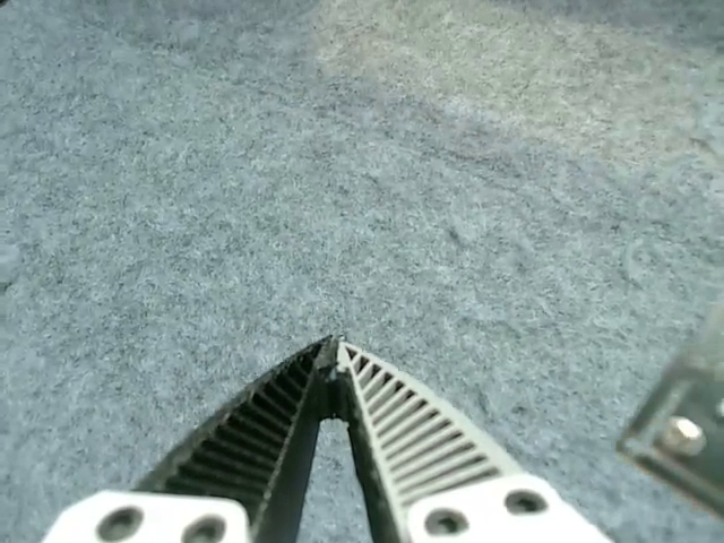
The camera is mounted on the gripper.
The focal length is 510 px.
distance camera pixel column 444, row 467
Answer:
8.6 cm
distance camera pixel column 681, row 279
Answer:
18.3 cm
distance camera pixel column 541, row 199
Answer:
20.9 cm
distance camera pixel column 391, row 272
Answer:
20.6 cm
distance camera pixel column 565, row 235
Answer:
19.9 cm
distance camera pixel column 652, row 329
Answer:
17.7 cm
